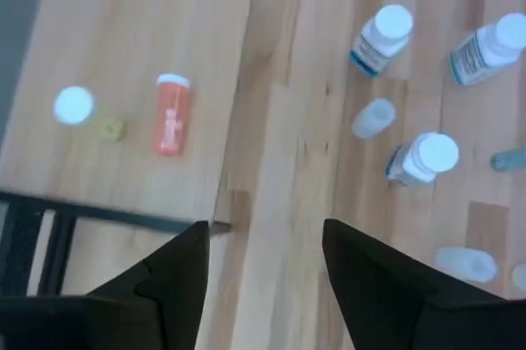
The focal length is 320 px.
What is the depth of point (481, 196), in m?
0.392
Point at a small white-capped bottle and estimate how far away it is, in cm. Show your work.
Location: (490, 50)
Edge pixels: (480, 27), (504, 67)
Apparent size = sqrt((504 - 480)^2 + (67 - 27)^2) = 47 px
Physical size: about 5.2 cm
Distance from the camera = focal length * physical size / apparent size = 320 * 5.2 / 47 = 35.4 cm
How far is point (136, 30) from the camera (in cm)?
28.6
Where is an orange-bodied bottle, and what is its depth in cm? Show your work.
Location: (173, 84)
Edge pixels: (170, 155), (174, 75)
Apparent size = sqrt((174 - 170)^2 + (155 - 75)^2) = 80 px
Physical size: about 6.7 cm
Distance from the camera = focal length * physical size / apparent size = 320 * 6.7 / 80 = 26.8 cm
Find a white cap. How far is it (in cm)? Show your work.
Location: (75, 98)
Edge pixels: (54, 105), (93, 105)
Apparent size = 93 - 54 = 39 px
Physical size: about 2.7 cm
Distance from the camera = focal length * physical size / apparent size = 320 * 2.7 / 39 = 22.2 cm
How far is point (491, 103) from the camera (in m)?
0.406
